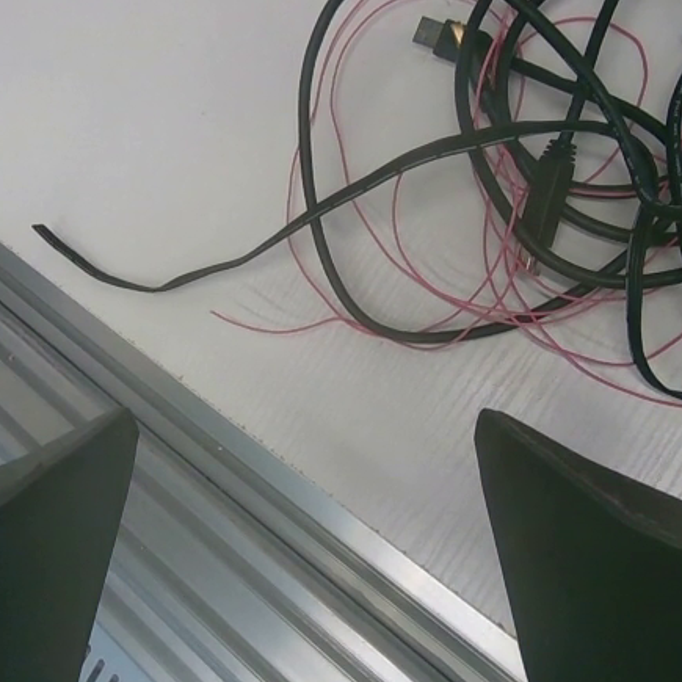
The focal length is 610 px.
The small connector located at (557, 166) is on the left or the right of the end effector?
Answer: Right.
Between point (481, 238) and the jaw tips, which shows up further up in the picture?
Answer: Point (481, 238) is further up in the picture.
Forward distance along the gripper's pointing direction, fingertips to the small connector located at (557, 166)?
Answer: Close to 12.8 cm.
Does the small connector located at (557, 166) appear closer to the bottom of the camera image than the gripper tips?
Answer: No.
